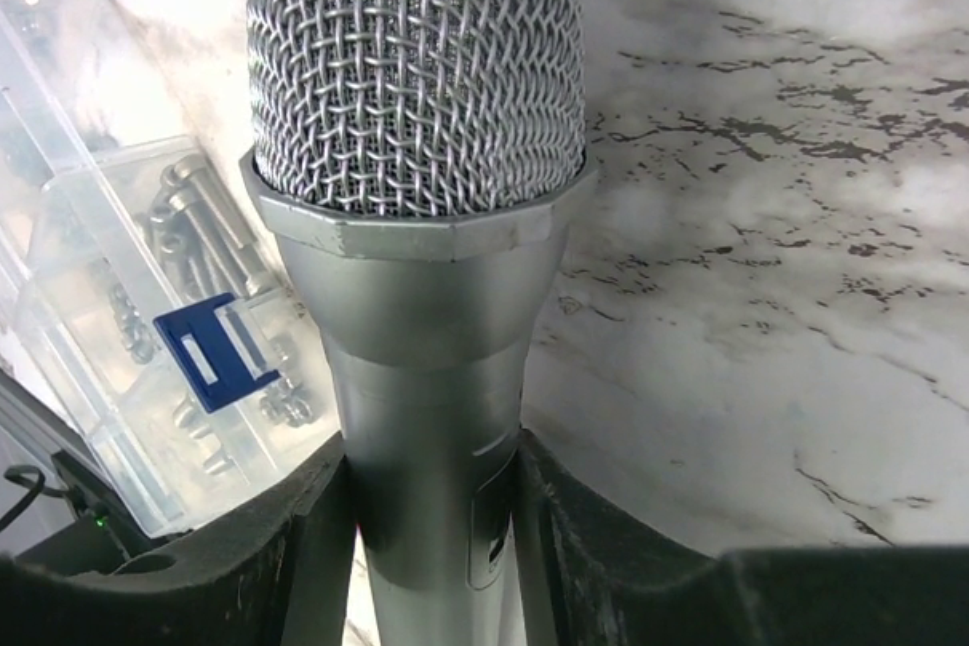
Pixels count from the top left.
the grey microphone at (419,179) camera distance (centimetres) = 8.1
